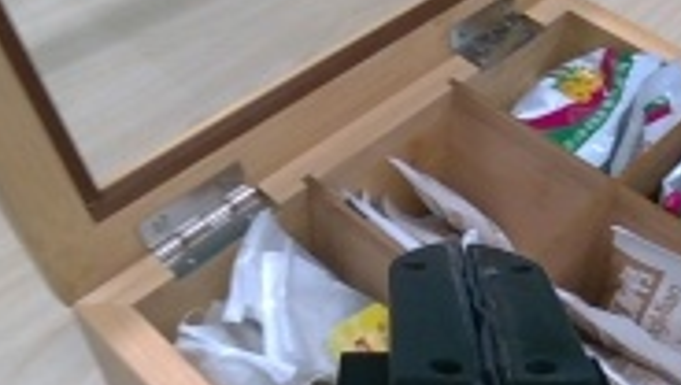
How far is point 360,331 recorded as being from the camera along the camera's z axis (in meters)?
0.23

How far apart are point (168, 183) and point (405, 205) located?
0.299 ft

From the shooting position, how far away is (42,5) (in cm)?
21.4

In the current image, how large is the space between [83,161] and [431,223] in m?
0.13

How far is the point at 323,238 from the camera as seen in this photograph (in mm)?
260

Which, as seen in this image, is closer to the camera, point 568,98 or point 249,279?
point 249,279

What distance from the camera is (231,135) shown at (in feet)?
0.82

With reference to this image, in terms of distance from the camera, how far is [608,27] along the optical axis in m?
0.31

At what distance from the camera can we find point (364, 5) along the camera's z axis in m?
0.28

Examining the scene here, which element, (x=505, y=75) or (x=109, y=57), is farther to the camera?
(x=505, y=75)

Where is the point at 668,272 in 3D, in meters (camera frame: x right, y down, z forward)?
(0.100, 0.024, 0.238)

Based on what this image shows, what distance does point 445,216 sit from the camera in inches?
11.22

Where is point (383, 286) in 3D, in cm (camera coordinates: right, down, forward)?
(1.3, 2.9, 24.6)

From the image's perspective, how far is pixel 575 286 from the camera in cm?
25.4

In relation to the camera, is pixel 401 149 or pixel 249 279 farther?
pixel 401 149

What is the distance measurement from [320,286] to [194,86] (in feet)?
0.23

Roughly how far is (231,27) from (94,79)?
0.05 m

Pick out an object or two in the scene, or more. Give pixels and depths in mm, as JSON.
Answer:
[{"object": "box", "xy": [168, 368], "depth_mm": 209}]
